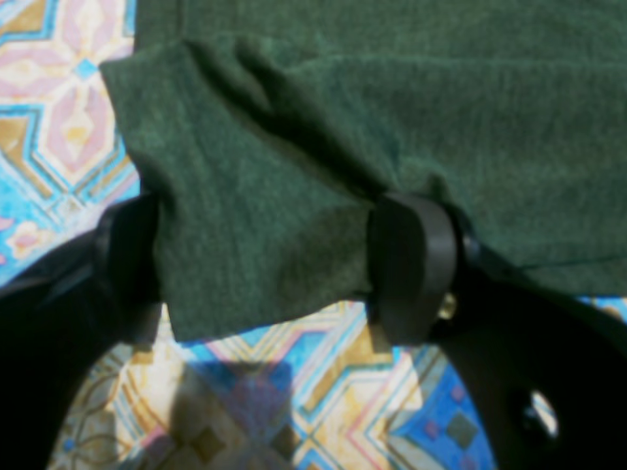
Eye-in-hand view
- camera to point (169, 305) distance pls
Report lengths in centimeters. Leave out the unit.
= 9.6
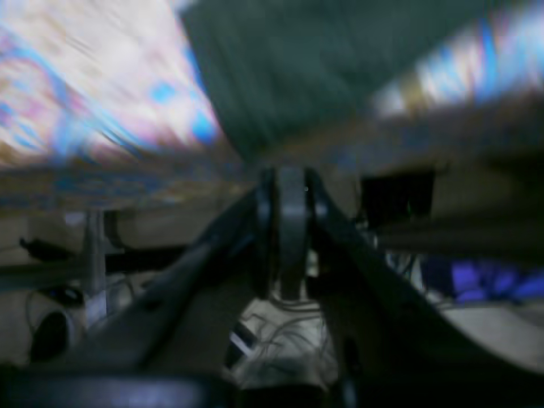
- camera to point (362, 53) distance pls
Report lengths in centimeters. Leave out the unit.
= 16.6
